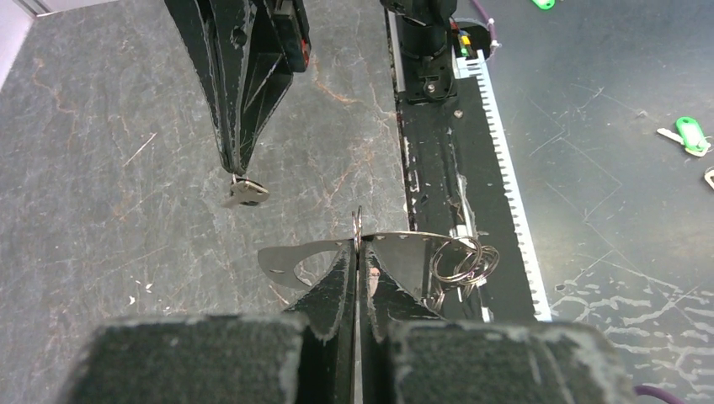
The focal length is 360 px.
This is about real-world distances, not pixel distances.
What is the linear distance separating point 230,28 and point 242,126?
0.177 ft

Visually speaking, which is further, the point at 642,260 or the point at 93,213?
the point at 93,213

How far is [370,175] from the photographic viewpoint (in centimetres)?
47.1

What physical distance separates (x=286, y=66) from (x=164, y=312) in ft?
1.149

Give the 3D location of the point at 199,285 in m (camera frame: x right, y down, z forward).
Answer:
(-0.199, 0.101, 0.442)

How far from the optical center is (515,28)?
53.7cm

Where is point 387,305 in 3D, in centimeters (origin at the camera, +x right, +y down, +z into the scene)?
(0.6, 2.3, 8.4)

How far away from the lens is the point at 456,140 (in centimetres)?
47.0

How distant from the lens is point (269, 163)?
1.643ft

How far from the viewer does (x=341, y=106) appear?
0.525m

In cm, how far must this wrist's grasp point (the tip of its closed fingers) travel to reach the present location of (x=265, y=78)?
13.6

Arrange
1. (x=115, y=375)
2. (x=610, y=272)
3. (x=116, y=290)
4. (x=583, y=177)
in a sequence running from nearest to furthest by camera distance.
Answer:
(x=115, y=375), (x=610, y=272), (x=583, y=177), (x=116, y=290)

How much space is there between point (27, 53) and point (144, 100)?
31.9 cm

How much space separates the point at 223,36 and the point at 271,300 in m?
0.308

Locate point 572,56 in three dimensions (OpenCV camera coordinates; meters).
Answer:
(0.291, -0.203, 0.501)

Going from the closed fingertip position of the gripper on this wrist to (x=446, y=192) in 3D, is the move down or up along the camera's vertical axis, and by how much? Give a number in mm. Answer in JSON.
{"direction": "up", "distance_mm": 32}

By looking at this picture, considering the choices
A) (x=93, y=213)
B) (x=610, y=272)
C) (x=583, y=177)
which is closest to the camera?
(x=610, y=272)

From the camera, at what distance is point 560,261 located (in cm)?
39.2

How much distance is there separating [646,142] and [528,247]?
20.0cm

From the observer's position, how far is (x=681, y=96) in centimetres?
45.1

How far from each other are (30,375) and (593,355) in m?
0.601

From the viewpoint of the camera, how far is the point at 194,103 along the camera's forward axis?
1.870ft

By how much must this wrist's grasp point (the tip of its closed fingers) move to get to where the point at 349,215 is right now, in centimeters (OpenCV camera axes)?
(-1.4, -0.4, 30.4)

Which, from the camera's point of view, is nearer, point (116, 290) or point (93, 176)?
point (116, 290)

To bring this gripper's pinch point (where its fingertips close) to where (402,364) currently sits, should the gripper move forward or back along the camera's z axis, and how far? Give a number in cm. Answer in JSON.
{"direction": "back", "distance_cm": 11.7}

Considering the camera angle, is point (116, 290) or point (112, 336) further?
point (116, 290)

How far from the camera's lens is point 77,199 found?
1.722 feet
